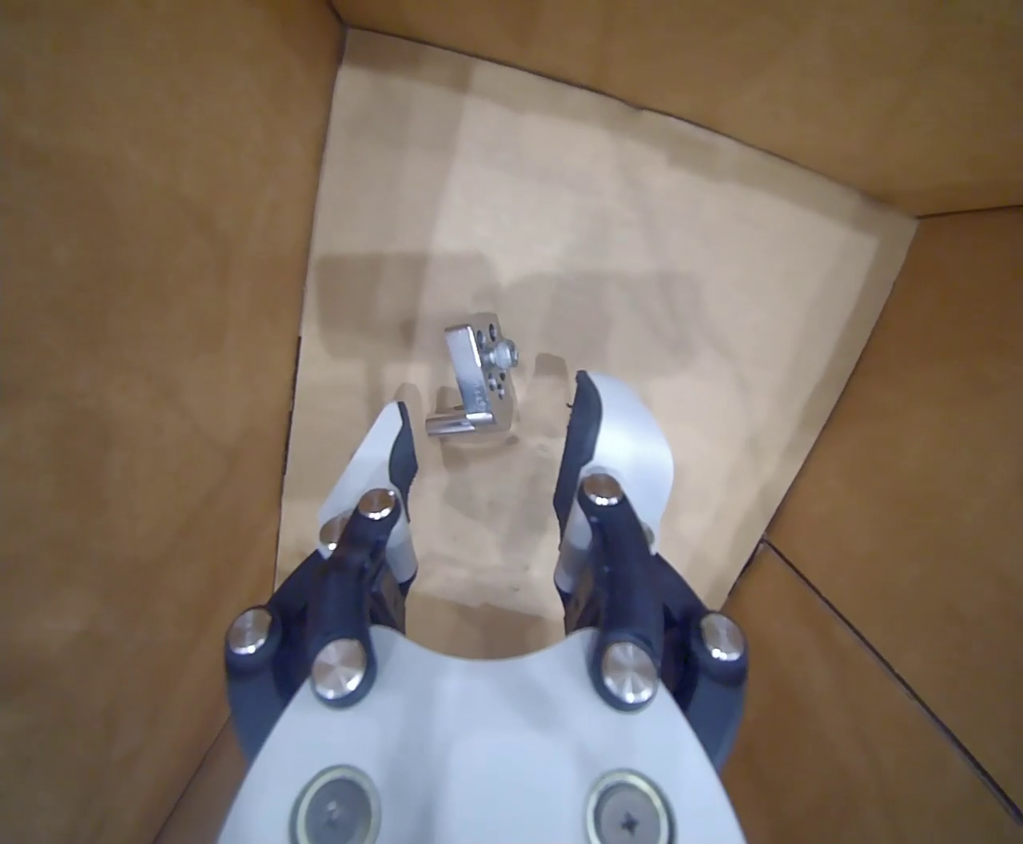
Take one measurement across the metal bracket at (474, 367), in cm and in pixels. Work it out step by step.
True size: about 4.5 cm
Edge pixels: (468, 437), (480, 314)
Size in pixels = sqrt((480 - 468)^2 + (437 - 314)^2) = 124 px
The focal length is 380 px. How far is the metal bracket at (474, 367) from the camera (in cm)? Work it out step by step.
Depth = focal length * true size / size in pixels = 380 * 4.5 / 124 = 13.8 cm
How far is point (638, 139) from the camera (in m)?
0.124
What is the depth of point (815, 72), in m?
0.078
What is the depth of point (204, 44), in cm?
7.3
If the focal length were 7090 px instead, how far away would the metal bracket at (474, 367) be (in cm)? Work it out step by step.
Depth = focal length * true size / size in pixels = 7090 * 4.5 / 124 = 257.3 cm
